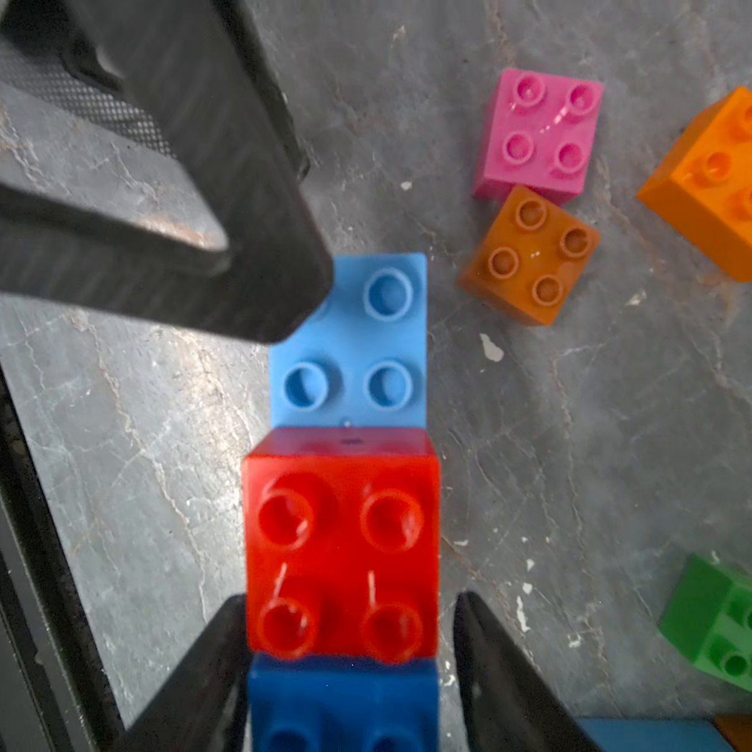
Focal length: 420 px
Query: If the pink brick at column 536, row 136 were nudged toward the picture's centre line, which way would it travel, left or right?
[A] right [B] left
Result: B
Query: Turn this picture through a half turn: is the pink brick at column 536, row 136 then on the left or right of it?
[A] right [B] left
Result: B
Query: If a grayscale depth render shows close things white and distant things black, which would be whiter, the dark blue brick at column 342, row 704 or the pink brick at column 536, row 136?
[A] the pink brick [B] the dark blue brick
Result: B
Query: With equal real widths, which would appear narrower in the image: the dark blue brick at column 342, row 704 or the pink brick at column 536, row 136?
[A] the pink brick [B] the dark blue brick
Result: A
